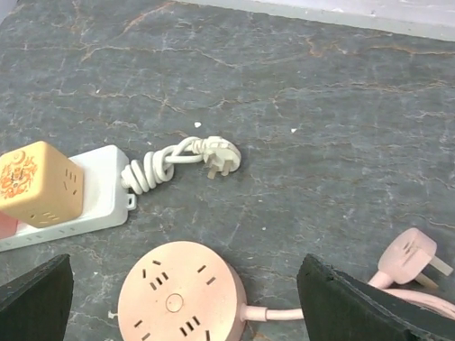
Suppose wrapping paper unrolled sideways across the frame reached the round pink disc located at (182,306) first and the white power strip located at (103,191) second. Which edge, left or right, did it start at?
right
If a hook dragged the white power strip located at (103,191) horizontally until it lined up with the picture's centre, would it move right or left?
right
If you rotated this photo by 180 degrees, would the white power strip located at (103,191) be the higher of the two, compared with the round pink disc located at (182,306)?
no
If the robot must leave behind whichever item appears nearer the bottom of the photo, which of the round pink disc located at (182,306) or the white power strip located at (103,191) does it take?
the white power strip
